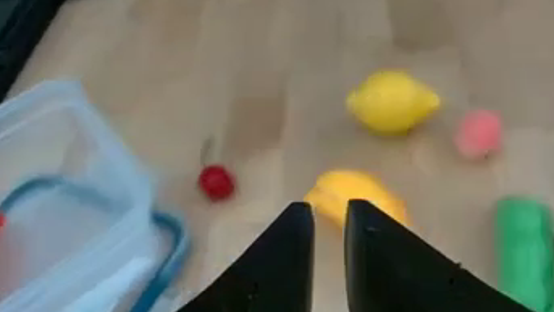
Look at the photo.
The span of the lemon near (x=391, y=102) from edge to edge is 5cm.
